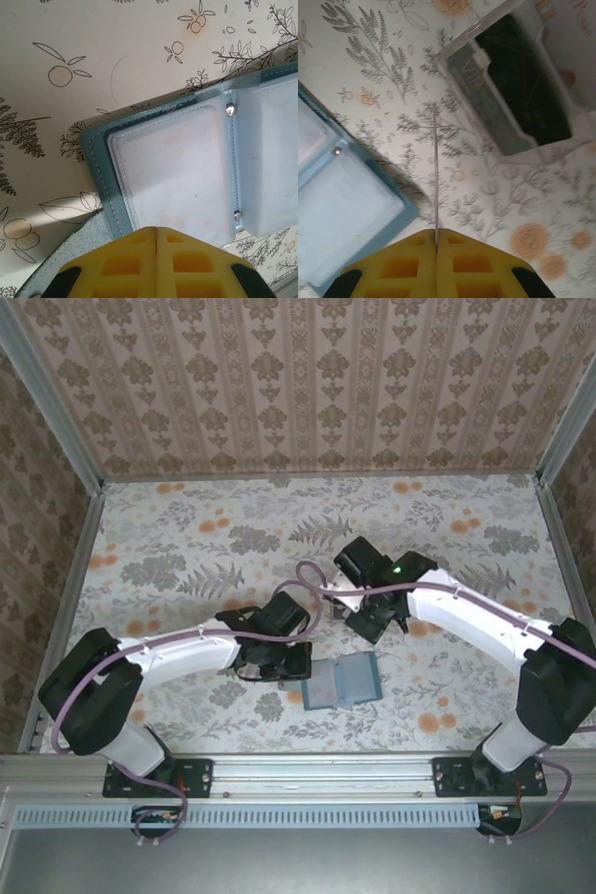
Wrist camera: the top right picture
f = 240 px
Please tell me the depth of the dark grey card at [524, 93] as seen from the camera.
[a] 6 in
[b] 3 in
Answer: [a] 6 in
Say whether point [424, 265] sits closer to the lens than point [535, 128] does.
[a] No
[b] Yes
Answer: [b] Yes
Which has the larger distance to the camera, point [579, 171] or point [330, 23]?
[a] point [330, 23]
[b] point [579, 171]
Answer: [b] point [579, 171]
